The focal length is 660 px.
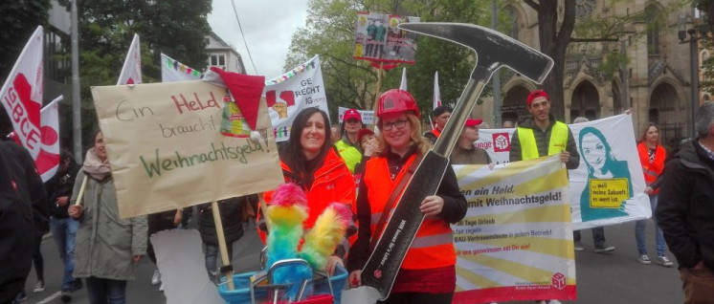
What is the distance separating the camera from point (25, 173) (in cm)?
405

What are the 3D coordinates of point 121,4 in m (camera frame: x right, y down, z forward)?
(-12.52, -7.85, 35.00)

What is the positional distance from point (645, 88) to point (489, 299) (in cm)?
4992

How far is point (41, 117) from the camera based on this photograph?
7.23m

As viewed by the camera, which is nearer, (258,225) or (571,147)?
(258,225)

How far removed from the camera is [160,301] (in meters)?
7.79

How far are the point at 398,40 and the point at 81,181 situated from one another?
5.78 m

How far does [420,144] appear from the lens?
139 inches

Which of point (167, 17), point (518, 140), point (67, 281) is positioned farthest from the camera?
point (167, 17)

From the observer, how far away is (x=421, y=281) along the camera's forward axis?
11.1 ft

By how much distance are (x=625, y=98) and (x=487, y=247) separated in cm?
3861

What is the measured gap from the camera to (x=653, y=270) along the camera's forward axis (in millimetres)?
8148

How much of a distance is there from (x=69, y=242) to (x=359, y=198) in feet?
19.5

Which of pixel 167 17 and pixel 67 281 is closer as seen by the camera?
pixel 67 281

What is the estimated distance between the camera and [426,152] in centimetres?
341

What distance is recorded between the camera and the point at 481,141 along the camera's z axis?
1034 cm

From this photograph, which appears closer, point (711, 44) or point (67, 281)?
point (67, 281)

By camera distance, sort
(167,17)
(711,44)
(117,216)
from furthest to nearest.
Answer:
1. (167,17)
2. (711,44)
3. (117,216)

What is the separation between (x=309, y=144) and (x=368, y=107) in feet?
159

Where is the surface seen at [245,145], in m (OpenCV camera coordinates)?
(-0.60, -0.03, 3.54)

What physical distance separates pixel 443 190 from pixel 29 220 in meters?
2.34

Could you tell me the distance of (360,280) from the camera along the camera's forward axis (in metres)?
3.39

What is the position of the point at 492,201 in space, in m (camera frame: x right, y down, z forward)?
(1.14, 0.41, 5.55)
